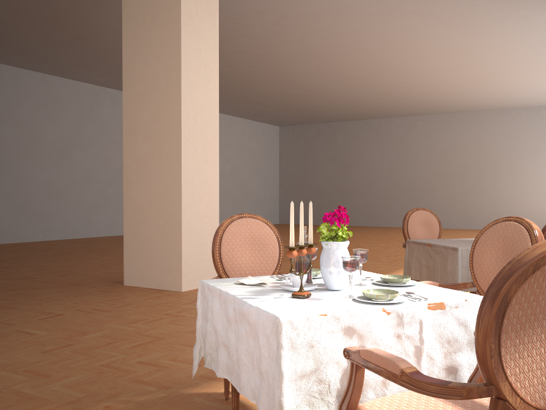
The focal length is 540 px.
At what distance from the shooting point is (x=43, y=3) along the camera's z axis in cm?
845

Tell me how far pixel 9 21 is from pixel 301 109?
1027 centimetres

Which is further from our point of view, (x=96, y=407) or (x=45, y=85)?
(x=45, y=85)

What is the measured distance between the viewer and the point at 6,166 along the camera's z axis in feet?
40.5

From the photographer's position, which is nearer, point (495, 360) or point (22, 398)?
point (495, 360)

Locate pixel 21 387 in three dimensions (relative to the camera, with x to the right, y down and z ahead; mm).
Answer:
(-1346, 972, 2914)

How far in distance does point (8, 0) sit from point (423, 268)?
7.54 m

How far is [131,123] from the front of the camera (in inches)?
247

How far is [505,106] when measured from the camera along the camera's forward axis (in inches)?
678

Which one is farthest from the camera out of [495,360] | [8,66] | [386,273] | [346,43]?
[8,66]

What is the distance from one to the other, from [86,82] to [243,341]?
45.2ft

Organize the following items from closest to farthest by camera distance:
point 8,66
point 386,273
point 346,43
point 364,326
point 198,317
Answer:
1. point 364,326
2. point 198,317
3. point 386,273
4. point 346,43
5. point 8,66

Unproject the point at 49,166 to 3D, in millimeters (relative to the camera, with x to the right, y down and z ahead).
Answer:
(-5403, -923, 13289)

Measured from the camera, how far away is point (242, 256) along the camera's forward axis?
2764mm

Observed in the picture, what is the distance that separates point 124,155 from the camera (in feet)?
20.8

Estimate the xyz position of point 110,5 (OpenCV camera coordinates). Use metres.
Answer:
(-2.52, -3.09, 8.53)

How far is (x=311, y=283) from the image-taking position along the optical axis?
2.02 metres

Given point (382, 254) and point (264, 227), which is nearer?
point (264, 227)

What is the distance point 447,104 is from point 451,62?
5.37m

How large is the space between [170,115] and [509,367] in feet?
17.3

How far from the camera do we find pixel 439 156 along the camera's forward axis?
61.9 feet

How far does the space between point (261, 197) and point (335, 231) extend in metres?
19.4

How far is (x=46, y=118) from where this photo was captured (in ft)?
43.4
